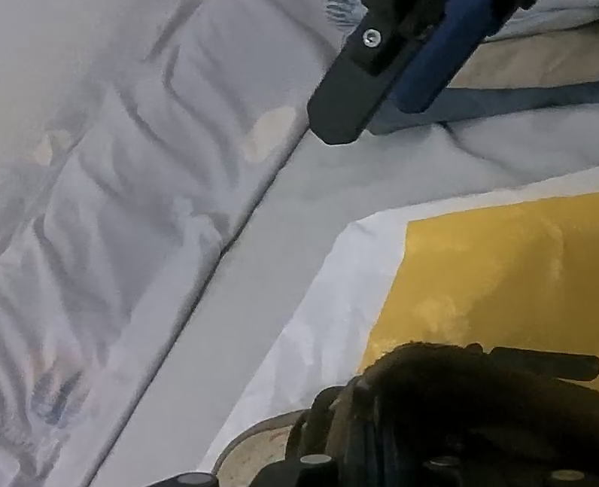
### Where along the depth axis is pixel (25,15), counting from the camera, in centimetres? No need to be exact. Number only.
121

### Where along the depth axis is pixel (145,133), counting from the camera, in centimetres? No need to be exact. Number only.
79

### Where along the depth axis is pixel (255,208), counting from the camera, in centimetres? No need to be exact. Number only.
61

### Where along the depth axis is pixel (86,472), counting from the camera, in centimetres? No need to be exact. Number only.
45

### Where along the depth axis is pixel (190,398), counting from the camera, in centimetres? No need to be exact. Number only.
41

